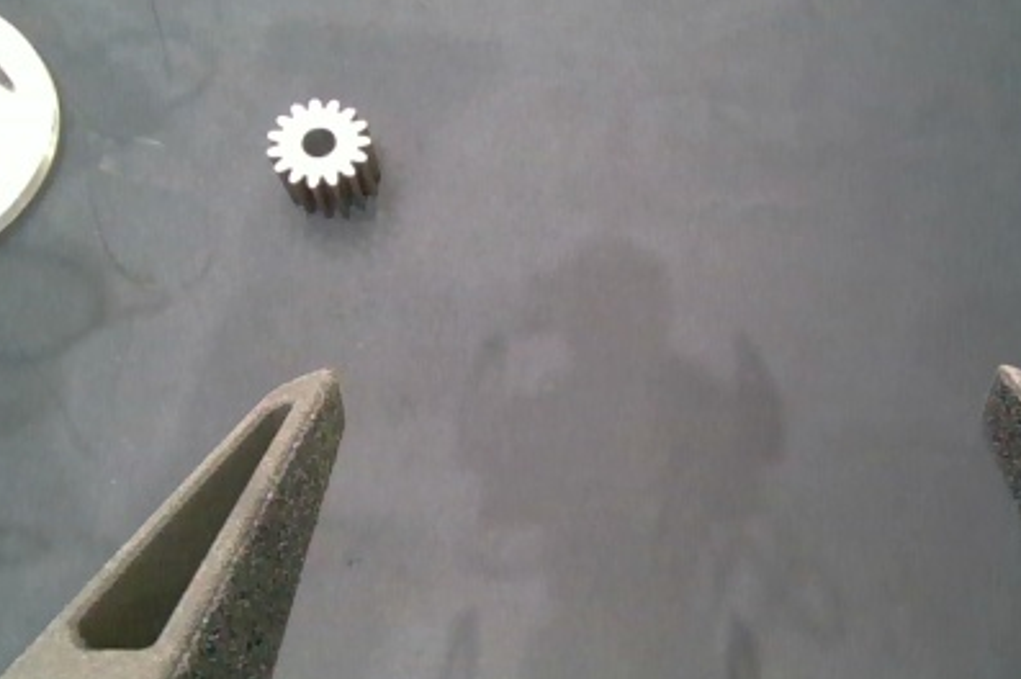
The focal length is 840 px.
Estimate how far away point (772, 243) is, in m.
0.376
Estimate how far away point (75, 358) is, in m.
0.346
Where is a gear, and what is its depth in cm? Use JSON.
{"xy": [322, 150], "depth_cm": 35.5}
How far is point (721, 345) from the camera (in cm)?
36.3
